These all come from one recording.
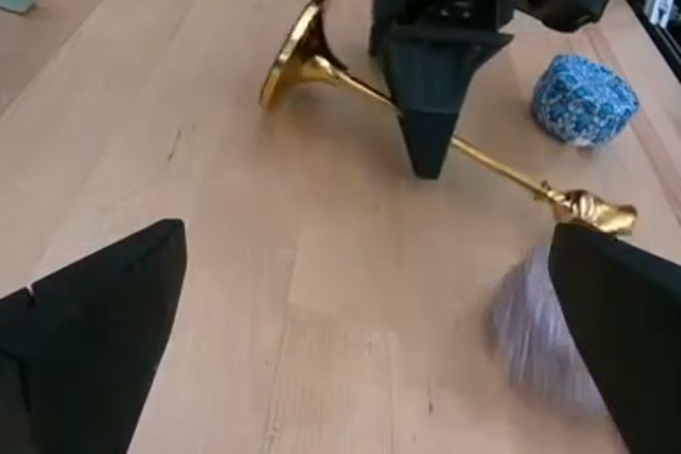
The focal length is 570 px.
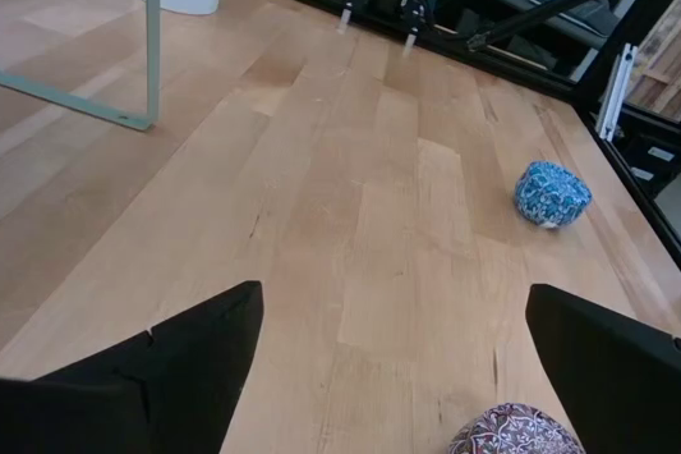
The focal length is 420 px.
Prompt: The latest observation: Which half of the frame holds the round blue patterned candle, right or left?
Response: right

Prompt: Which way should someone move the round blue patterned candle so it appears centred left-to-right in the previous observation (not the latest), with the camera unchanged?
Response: left

